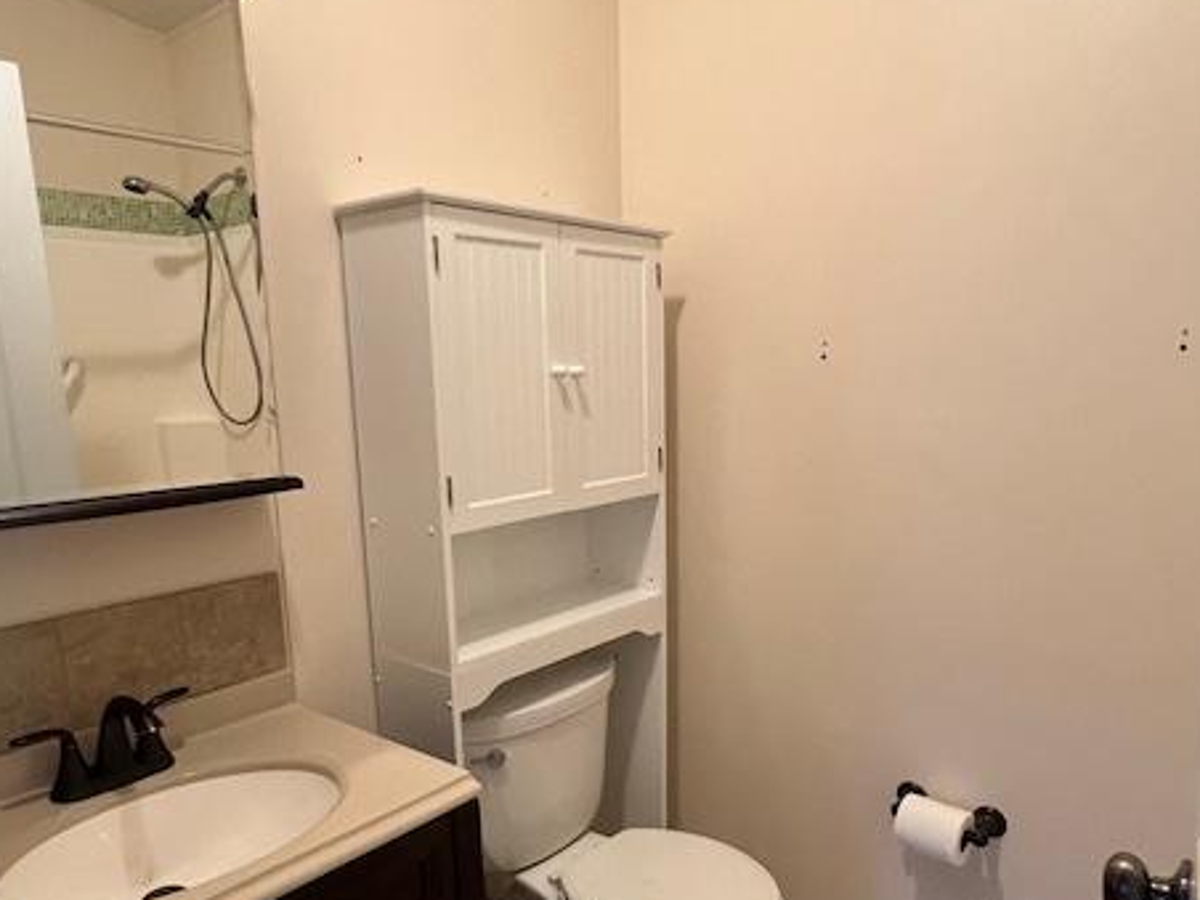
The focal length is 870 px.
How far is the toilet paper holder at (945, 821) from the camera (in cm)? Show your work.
Edges: (889, 804), (1003, 839)
Actual size ≈ 22.9 cm
Size in the image = √((1003 − 889)² + (839 − 804)²) = 119 px
Distance from the camera = focal length × actual size / size in the image = 870 × 22.9 / 119 = 167.4 cm
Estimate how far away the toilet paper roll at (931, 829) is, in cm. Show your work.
Edges: (892, 820), (971, 847)
Actual size ≈ 16.3 cm
Size in the image = √((971 − 892)² + (847 − 820)²) = 83 px
Distance from the camera = focal length × actual size / size in the image = 870 × 16.3 / 83 = 170.9 cm
